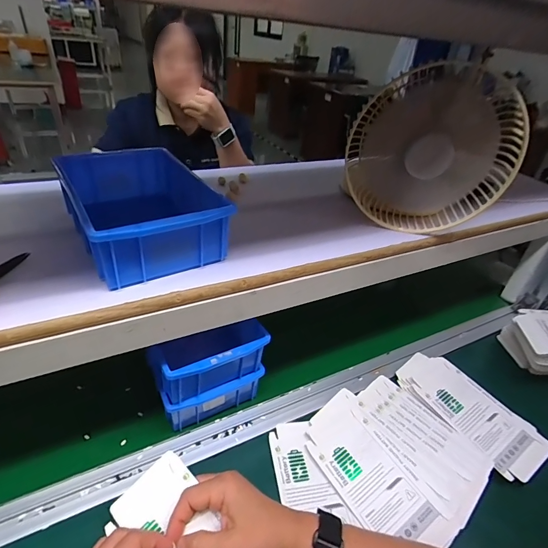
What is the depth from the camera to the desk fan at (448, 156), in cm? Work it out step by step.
Edges: (346, 146), (528, 146)
Real span across the line of sight ≈ 24.0 cm
Span in pixels = 528 − 346 = 182 px
Focal length ≈ 350 px
Distance from the camera = focal length × real span / span in pixels = 350 × 24.0 / 182 = 46.2 cm
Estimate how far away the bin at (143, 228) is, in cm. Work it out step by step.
Edges: (67, 207), (235, 207)
Real span across the line of sight ≈ 18.3 cm
Span in pixels = 235 − 67 = 168 px
Distance from the camera = focal length × real span / span in pixels = 350 × 18.3 / 168 = 38.1 cm
